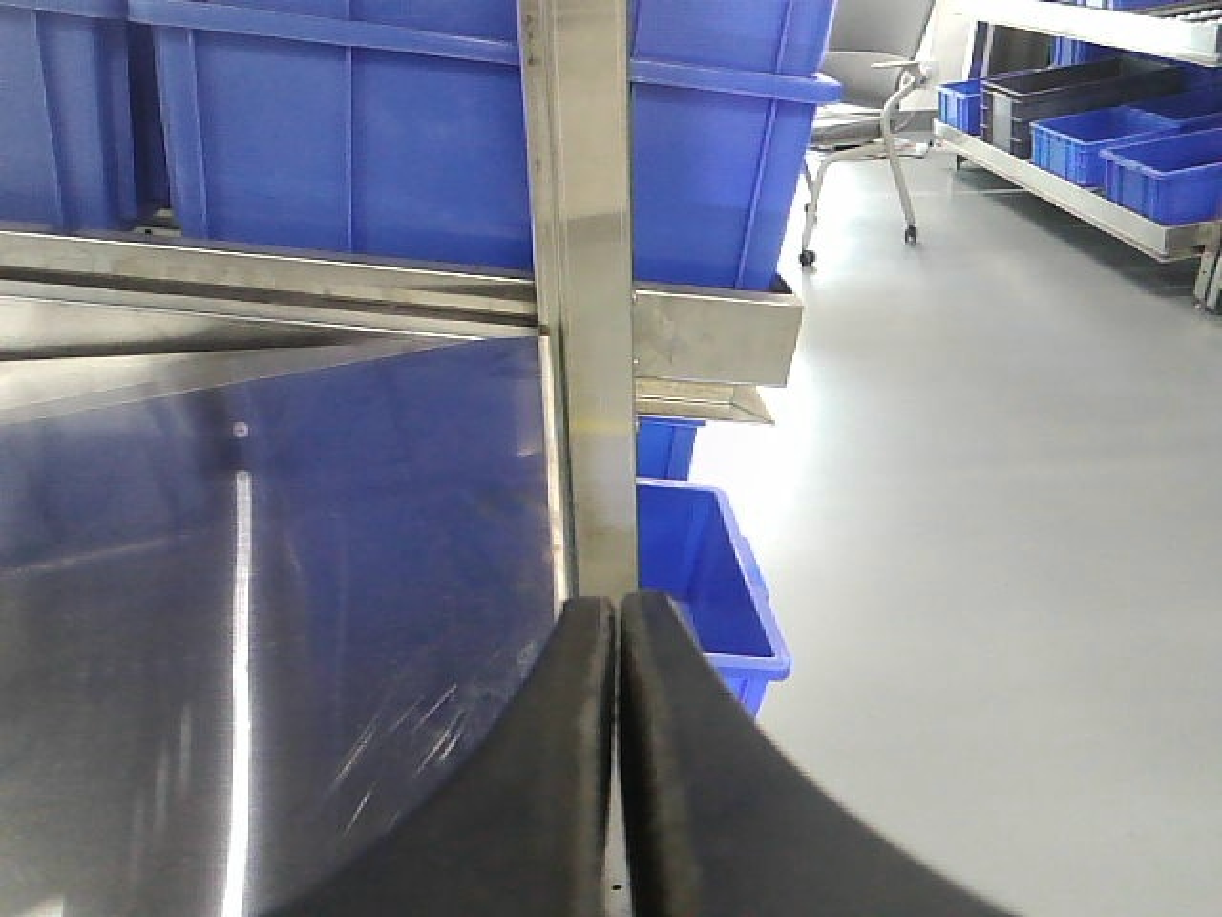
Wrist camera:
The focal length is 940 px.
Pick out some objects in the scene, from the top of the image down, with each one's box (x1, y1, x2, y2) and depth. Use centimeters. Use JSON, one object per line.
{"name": "blue plastic bin", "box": [0, 0, 136, 229], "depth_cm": 65.0}
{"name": "blue plastic bin", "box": [130, 0, 840, 288], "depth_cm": 65.7}
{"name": "metal shelving rack", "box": [0, 0, 802, 598], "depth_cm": 63.7}
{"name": "blue plastic bin", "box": [1033, 107, 1178, 187], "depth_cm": 322.3}
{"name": "blue plastic bin", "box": [1102, 128, 1222, 225], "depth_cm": 272.6}
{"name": "blue plastic bin", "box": [638, 481, 790, 714], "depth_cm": 124.8}

